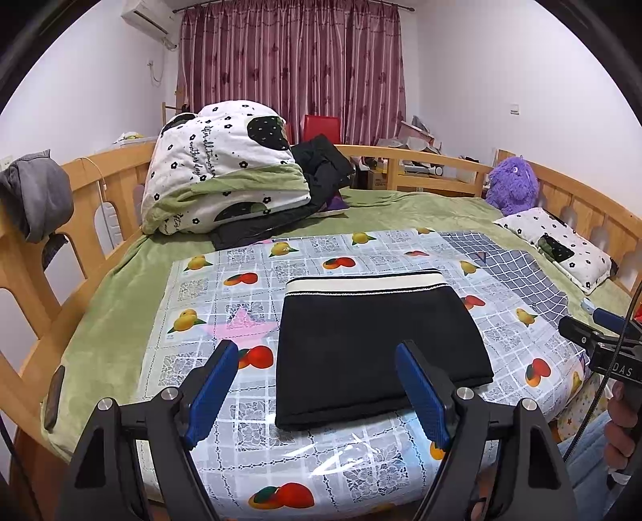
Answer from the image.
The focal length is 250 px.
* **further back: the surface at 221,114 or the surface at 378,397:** surface at 221,114
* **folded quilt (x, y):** 225,172
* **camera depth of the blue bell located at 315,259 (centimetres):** no blue bell in this image
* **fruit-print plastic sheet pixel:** 225,303
